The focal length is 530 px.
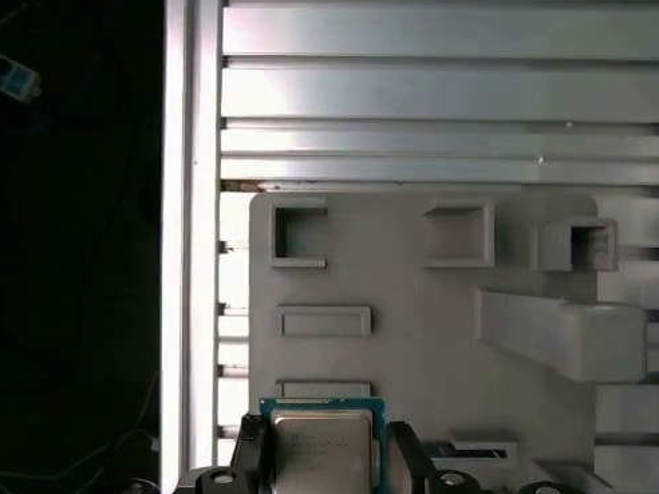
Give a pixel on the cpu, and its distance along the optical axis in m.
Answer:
(322, 459), 0.153 m

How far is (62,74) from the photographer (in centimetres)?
117.9

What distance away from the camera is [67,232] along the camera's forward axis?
116.5cm

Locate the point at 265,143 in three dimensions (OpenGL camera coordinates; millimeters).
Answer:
(-41, 66, -344)

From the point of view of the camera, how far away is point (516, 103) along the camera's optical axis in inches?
13.68

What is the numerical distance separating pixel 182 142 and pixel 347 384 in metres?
0.185

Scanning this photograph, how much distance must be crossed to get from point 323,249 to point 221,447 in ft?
0.473

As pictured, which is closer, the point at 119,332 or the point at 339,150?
the point at 339,150

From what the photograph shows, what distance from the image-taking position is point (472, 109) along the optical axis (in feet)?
1.138

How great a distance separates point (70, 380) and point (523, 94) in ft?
3.765

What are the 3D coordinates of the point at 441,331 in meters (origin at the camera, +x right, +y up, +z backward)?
(0.070, -0.053, -0.334)

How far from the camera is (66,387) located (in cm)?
115.5

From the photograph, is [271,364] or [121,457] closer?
[271,364]

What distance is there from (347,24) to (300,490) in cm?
29.0

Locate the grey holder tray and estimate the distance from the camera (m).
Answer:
(415, 331), 0.333 m

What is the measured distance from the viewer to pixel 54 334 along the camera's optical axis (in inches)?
45.56

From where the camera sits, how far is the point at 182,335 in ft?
1.104

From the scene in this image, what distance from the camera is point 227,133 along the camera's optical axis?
0.344 metres
